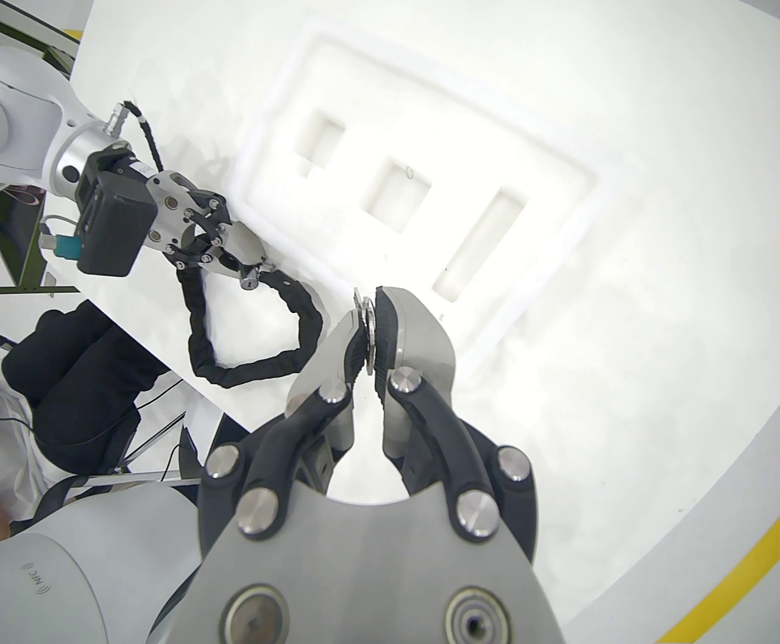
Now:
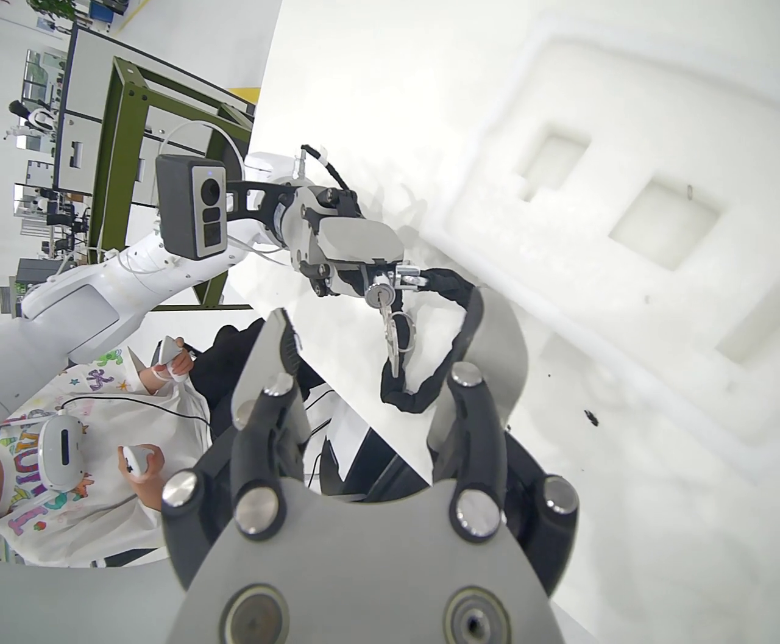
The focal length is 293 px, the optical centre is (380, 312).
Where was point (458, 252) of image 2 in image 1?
[256, 221]
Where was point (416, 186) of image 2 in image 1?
[227, 157]
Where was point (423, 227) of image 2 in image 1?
[229, 196]
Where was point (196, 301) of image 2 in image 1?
[11, 282]
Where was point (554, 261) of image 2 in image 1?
[325, 228]
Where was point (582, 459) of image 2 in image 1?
[365, 391]
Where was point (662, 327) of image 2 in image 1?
[395, 278]
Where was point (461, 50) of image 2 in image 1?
[265, 33]
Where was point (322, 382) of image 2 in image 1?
[166, 369]
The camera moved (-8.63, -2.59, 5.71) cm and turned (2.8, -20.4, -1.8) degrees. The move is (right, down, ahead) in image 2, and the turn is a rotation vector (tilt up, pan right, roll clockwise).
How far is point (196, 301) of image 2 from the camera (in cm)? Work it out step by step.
In image 1: (11, 282)
Lens distortion: too large to triangulate
Estimated depth ~ 118.7 cm
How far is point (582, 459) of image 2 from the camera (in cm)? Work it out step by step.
In image 1: (365, 391)
Lens distortion: too large to triangulate
Estimated depth ~ 24.7 cm
